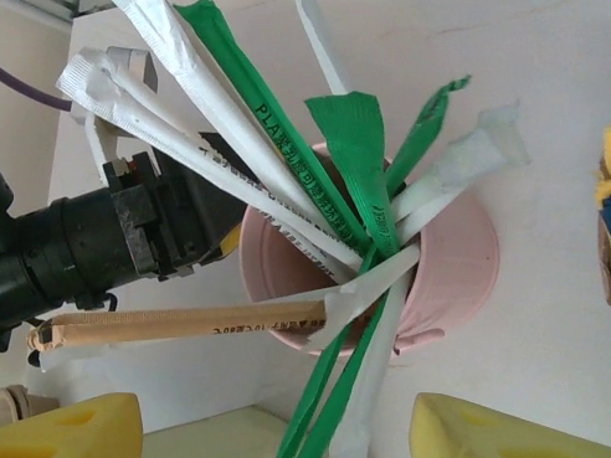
range to the pink cup at x=440, y=274: 195 mm.
range to the point at x=150, y=219: 229 mm.
range to the point at x=169, y=436: 286 mm.
